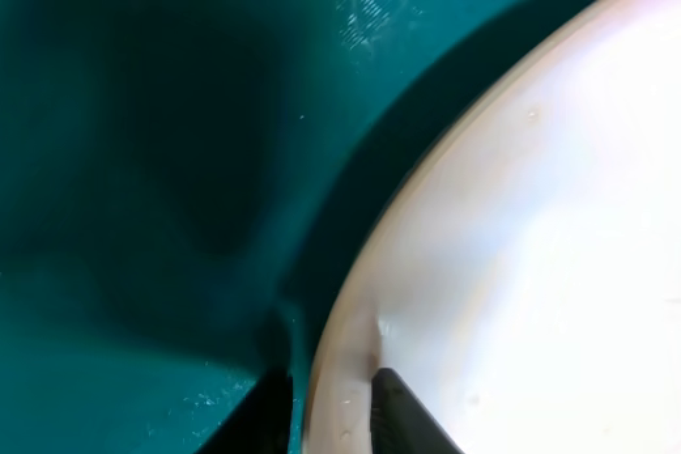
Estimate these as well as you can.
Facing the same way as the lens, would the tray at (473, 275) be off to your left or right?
Right

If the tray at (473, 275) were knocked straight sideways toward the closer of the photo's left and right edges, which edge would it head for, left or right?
Right

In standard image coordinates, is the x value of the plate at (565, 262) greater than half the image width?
Yes

